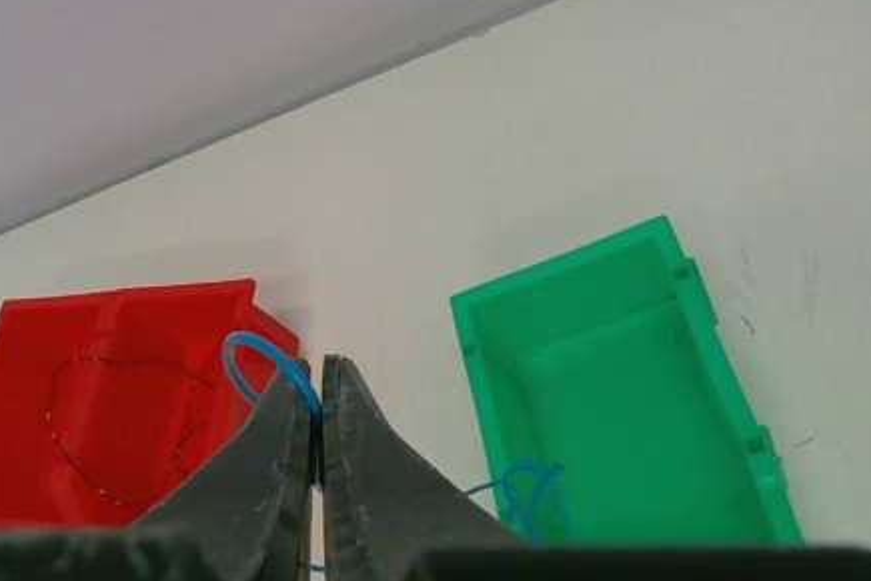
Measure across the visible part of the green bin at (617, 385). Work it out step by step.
Actual span ≈ 11.8 cm
Opposite edges: (491, 470), (736, 376)
Span in pixels = √((736 − 491)² + (470 − 376)²) = 262 px
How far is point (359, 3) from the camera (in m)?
0.657
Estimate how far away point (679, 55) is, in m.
0.562
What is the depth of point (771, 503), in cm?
35.9
